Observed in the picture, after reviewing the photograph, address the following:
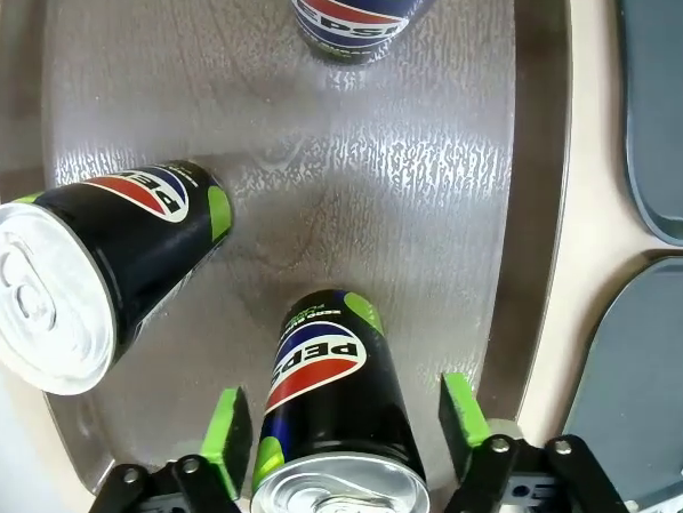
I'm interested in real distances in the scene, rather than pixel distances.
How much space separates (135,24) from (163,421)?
9.12 inches

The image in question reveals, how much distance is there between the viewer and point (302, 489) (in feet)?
0.32

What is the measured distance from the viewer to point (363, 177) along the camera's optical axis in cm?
19.1

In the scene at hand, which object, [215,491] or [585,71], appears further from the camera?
[585,71]

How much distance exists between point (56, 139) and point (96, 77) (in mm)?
41

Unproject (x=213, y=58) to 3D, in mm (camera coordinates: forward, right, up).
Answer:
(172, -60, 93)

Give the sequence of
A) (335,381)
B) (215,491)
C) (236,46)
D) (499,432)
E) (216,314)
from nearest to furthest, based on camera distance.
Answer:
(215,491) → (499,432) → (335,381) → (236,46) → (216,314)

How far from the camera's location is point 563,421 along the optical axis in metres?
0.24

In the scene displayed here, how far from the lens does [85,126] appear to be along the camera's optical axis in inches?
7.02

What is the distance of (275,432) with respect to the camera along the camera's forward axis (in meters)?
0.11

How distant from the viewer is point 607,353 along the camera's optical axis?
0.23 meters

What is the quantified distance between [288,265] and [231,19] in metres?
0.12

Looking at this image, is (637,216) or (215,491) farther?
(637,216)

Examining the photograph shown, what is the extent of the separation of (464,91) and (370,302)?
0.376ft

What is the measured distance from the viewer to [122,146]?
0.600 ft

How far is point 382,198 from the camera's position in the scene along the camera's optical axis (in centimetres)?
19.4

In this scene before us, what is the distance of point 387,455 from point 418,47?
0.17 meters

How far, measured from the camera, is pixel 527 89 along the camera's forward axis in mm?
177

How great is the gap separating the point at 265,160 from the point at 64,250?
0.12 metres

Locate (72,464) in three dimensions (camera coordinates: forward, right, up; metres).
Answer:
(0.219, -0.189, -0.142)

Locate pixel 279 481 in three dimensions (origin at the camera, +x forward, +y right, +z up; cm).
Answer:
(9.7, -1.7, -5.9)

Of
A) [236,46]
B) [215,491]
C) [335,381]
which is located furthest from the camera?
[236,46]
